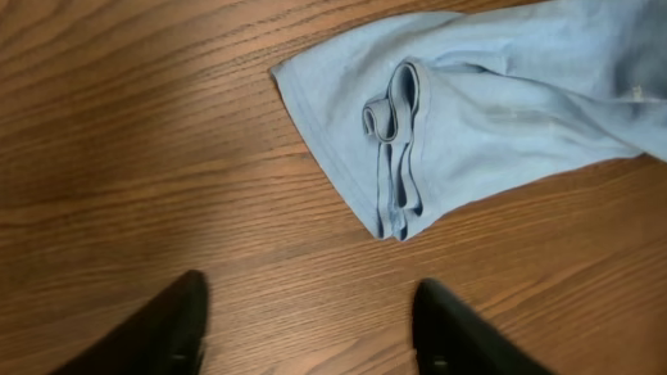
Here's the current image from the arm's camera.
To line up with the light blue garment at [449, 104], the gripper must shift right.
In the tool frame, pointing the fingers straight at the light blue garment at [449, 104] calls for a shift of 104mm to the right and 40mm down.
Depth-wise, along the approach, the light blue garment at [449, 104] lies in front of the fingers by 229mm.
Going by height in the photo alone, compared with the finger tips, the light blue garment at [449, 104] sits higher.
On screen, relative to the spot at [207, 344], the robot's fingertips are higher.
